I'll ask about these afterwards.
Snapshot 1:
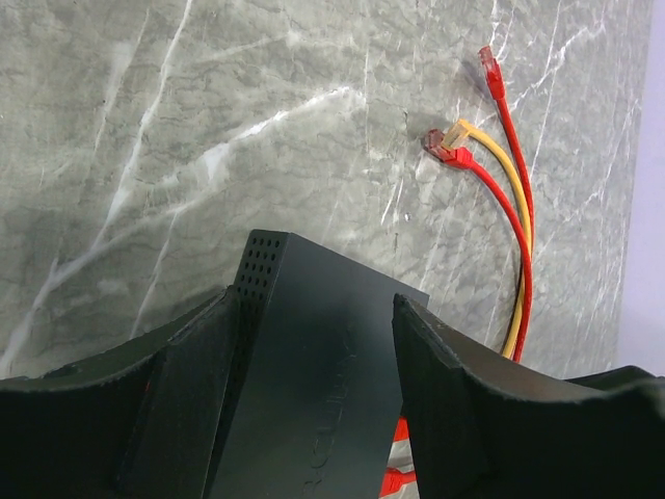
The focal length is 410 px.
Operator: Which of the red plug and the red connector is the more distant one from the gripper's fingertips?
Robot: the red plug
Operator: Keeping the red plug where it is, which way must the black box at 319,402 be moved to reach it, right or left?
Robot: right
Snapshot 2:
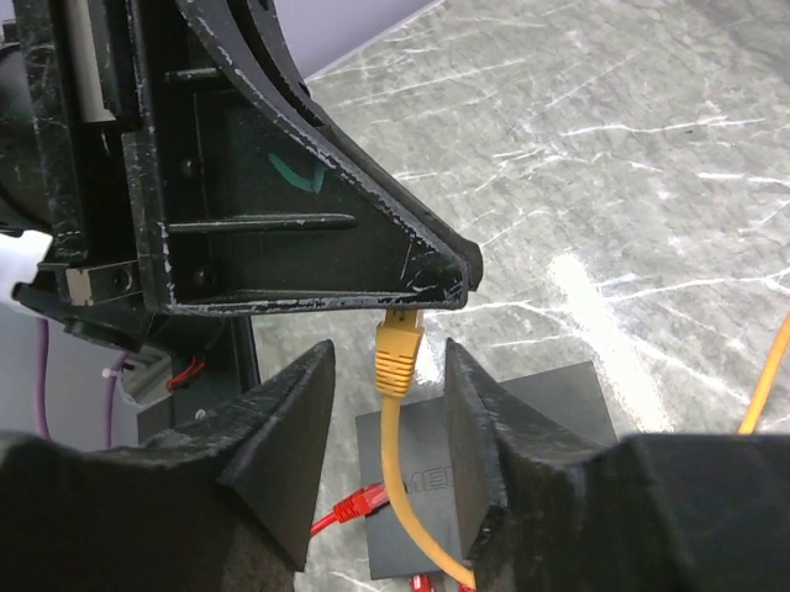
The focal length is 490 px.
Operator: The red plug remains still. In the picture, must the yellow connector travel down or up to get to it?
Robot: down
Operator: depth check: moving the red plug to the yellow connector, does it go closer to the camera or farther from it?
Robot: closer
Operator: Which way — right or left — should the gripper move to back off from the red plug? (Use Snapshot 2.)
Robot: right
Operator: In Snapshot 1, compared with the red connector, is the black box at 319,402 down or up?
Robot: up
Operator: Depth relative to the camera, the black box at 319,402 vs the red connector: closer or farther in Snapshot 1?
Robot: closer
